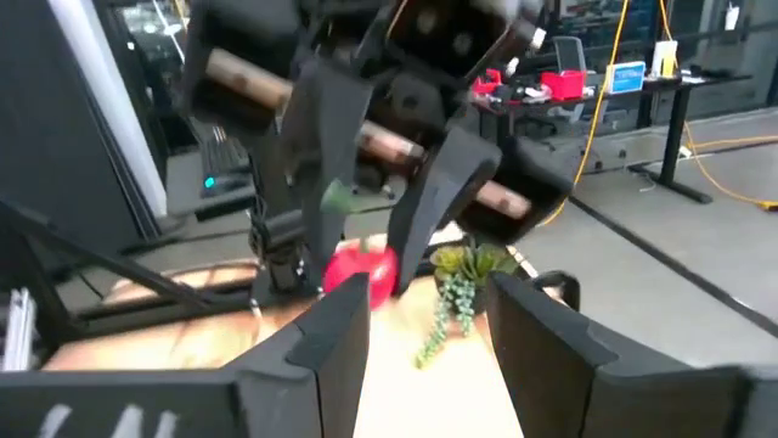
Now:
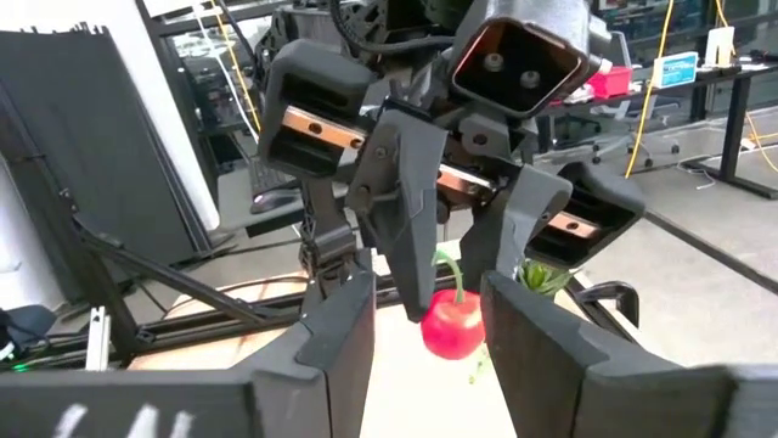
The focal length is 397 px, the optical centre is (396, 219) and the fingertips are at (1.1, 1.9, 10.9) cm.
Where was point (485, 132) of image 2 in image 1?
[415, 94]
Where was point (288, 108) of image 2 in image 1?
[212, 58]
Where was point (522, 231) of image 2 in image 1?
[443, 195]
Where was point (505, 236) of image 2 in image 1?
[425, 198]
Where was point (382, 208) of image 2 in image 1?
[308, 170]
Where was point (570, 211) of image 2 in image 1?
[501, 186]
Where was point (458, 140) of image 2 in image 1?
[389, 103]
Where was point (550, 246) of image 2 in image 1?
[484, 223]
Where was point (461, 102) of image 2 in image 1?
[393, 62]
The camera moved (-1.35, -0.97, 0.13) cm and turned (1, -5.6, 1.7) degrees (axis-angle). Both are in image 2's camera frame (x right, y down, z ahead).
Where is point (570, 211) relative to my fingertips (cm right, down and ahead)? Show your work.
Same point in image 1: (501, 186)
Lens distortion: small
Without the rotation = (501, 186) rotated by (-1, 5.6, -1.7) degrees = (543, 188)
Parallax in x = 543 - 570 = -27 px
Pixels from centre = 543 - 396 = 147 px
Depth = (focal length * move right - pixels from centre * move ahead) / parallax = (397 * (-1.35) - 147 * 0.13) / (-27) = (-535.95 - 19.11) / (-27) = -555.06 / (-27) = 20.6 cm
Right of the camera = (x - centre x) * depth / focal length = (570 - 396) * 20.6 / 397 = 9.0 cm
Down from the camera = (y - centre y) * depth / focal length = (211 - 219) * 20.6 / 397 = -0.4 cm
From the fingertips = (right, down, depth) - fingertips = (9.0, -0.4, 20.6) - (1.1, 1.9, 10.9) = (7.9, -2.3, 9.7) cm
Would closing now pinch that exact spot? no
